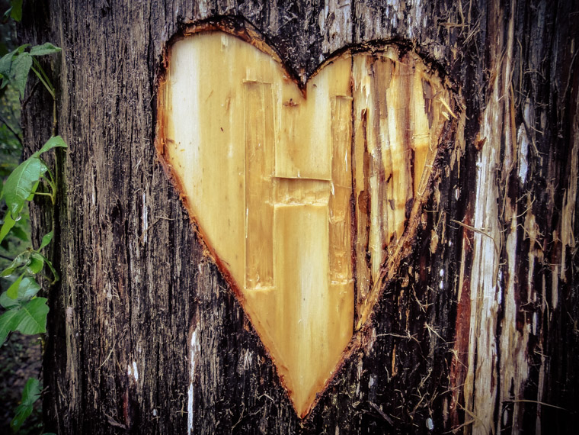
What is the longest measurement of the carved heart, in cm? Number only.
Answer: 26.6
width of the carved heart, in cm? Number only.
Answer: 18.0
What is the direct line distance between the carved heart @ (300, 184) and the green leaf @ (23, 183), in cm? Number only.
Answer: 20.8
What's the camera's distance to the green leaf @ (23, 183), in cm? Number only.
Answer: 27.6
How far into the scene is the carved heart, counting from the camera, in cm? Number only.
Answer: 26.6
